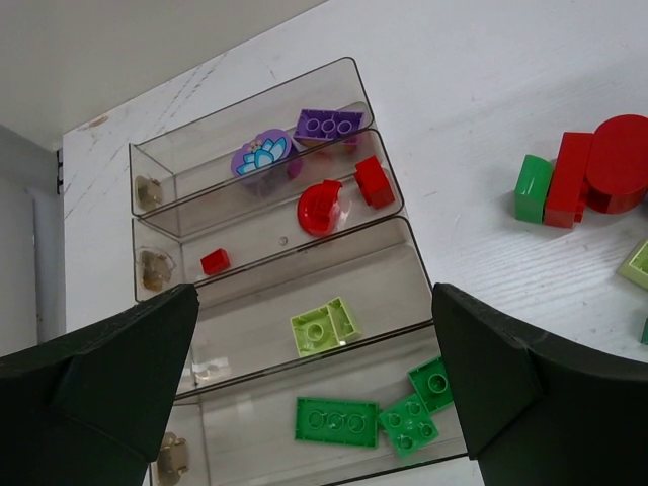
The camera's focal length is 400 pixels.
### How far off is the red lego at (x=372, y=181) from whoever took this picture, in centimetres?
32.3 centimetres

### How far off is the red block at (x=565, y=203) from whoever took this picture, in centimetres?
27.4 centimetres

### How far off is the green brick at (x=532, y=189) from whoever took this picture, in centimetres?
27.5 centimetres

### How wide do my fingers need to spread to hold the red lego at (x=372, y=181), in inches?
0.9 inches

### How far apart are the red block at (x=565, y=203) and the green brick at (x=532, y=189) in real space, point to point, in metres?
0.025 metres

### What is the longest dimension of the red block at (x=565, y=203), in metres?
0.068 metres

